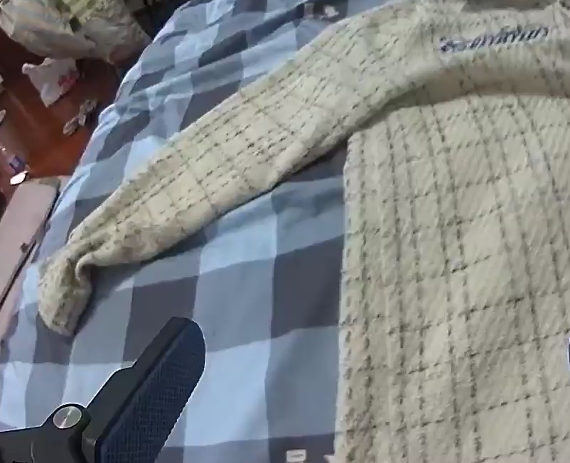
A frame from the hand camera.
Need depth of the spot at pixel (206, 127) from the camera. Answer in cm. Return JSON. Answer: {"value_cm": 50.3}
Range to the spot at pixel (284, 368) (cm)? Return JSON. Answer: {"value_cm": 29.8}
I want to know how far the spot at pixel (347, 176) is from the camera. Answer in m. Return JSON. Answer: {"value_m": 0.356}
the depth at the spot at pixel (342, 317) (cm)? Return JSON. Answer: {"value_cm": 29.0}
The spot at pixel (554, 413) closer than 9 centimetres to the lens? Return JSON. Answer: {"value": false}
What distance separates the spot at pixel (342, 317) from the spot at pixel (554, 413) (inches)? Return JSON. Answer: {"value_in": 5.9}
